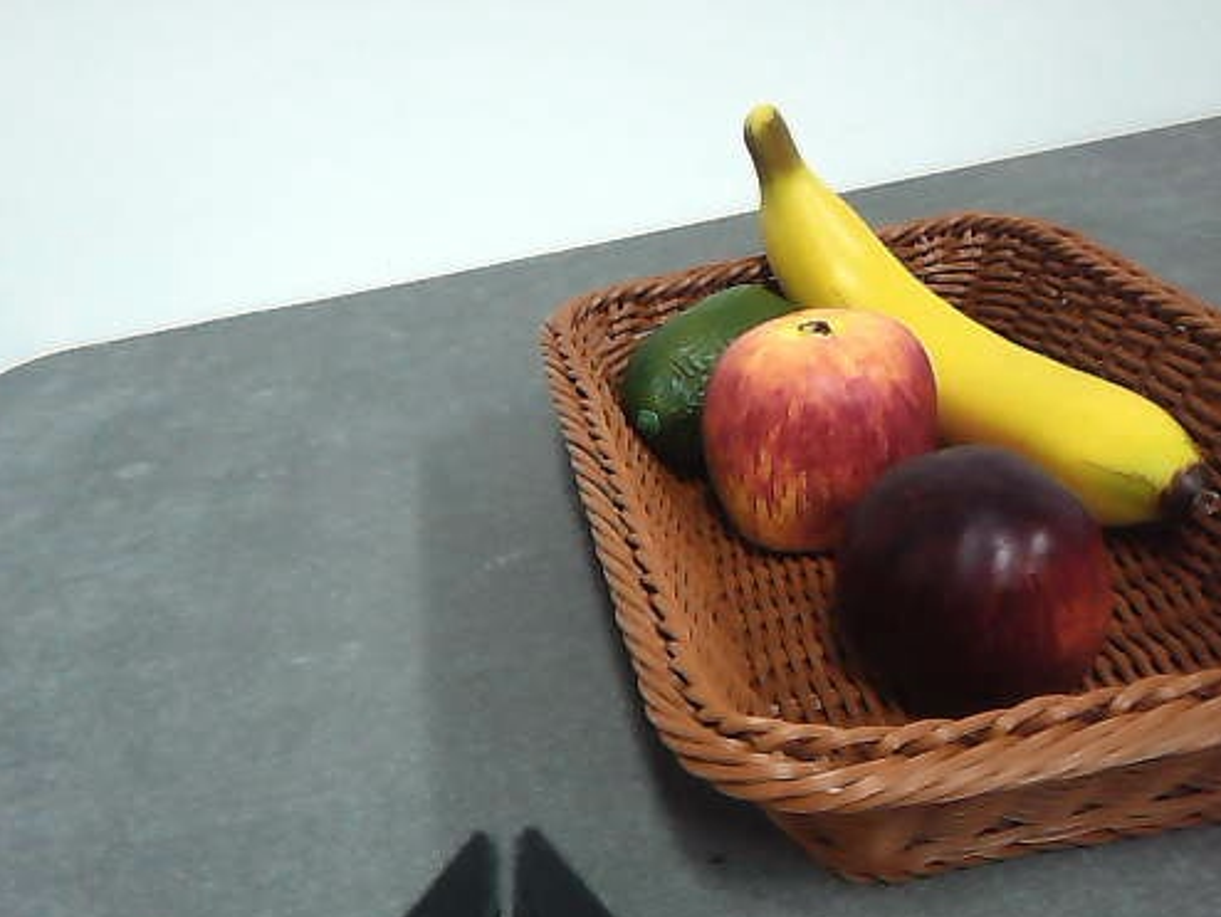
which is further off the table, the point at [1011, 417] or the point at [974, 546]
the point at [974, 546]
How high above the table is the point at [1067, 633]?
about 4.4 cm
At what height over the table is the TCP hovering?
about 11.6 cm
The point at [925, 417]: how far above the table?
about 5.4 cm
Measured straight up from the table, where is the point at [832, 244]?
about 7.7 cm
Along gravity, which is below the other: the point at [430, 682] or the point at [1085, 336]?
the point at [430, 682]
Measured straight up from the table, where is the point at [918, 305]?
about 5.9 cm
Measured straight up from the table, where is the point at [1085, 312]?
about 4.7 cm
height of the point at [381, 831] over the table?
about 0.0 cm
